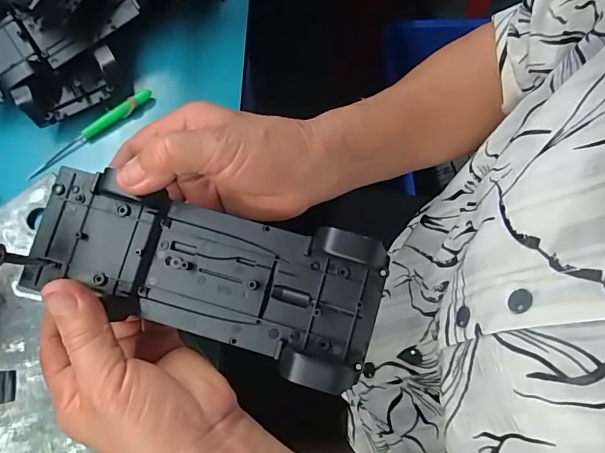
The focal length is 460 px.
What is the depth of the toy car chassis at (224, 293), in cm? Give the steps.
Opposite edges: (43, 215), (375, 323)
Physical span across the view ≈ 18.9 cm
Span in the image = sqrt((375 - 43)^2 + (323 - 215)^2) = 349 px
Depth = focal length * physical span / span in the image = 460 * 18.9 / 349 = 24.9 cm
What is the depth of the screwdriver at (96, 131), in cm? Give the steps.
Opposite edges: (29, 175), (152, 93)
Physical span across the view ≈ 11.8 cm
Span in the image = sqrt((152 - 29)^2 + (175 - 93)^2) = 148 px
Depth = focal length * physical span / span in the image = 460 * 11.8 / 148 = 36.7 cm
